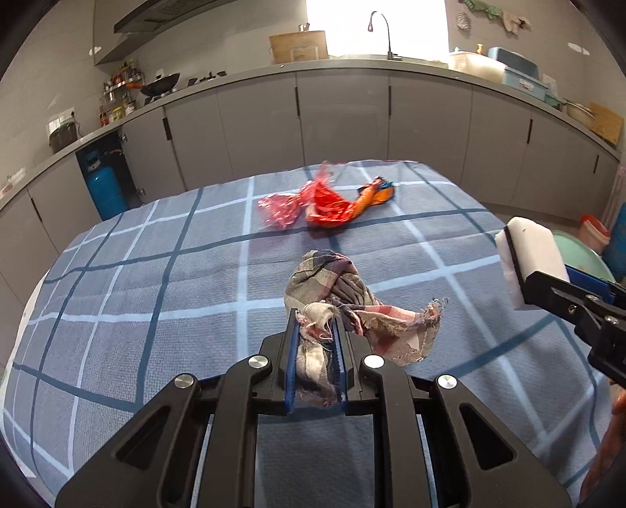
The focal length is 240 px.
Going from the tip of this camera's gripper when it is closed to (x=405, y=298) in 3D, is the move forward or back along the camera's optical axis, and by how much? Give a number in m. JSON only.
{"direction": "forward", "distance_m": 0.082}

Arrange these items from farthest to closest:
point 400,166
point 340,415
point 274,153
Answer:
point 274,153
point 400,166
point 340,415

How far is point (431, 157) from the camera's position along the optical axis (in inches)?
41.38

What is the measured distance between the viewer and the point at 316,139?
1.102 m

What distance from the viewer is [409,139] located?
1.015 meters

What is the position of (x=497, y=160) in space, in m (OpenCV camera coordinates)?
(0.995, -0.521, 0.951)

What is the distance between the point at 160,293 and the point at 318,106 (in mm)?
1080

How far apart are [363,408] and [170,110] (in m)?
1.578

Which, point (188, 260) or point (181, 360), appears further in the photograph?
point (188, 260)

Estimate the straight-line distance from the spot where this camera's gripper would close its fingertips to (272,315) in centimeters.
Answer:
8.7

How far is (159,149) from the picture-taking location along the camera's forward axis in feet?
3.952

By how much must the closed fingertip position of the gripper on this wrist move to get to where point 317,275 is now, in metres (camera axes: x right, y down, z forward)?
(0.003, -0.024, 0.011)

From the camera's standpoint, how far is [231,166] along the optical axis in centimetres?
126.4

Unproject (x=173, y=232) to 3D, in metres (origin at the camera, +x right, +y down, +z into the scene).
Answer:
(-0.218, -0.038, 0.331)

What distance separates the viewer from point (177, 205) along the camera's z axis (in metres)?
0.396

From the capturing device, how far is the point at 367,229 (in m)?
0.296

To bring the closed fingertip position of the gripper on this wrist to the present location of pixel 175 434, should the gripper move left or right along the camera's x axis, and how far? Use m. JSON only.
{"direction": "left", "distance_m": 0.035}

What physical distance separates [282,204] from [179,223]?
0.618ft

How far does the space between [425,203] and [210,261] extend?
315mm

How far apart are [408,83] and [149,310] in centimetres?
121.0

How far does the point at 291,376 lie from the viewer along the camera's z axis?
75 millimetres

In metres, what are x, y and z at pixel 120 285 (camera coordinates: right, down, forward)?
(-0.262, 0.039, 0.250)

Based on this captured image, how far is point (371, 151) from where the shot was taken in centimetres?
110.0

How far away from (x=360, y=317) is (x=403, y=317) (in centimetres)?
2.2

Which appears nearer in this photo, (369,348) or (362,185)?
(369,348)

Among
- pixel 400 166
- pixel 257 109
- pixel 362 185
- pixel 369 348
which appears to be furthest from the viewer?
pixel 257 109
